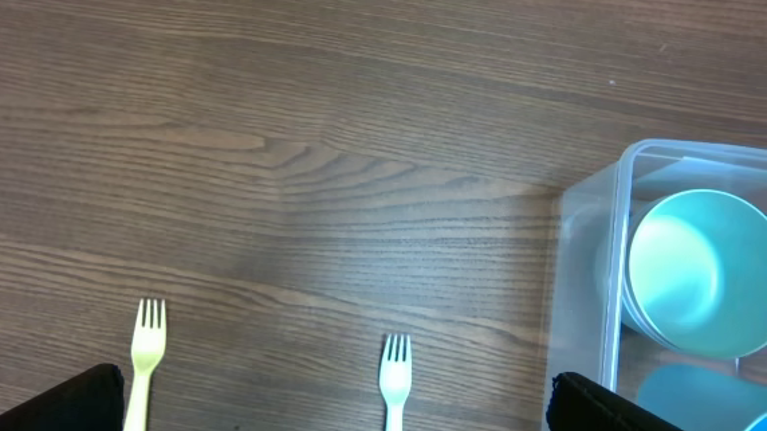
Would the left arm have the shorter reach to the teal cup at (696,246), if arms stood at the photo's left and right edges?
No.
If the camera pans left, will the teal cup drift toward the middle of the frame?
No.
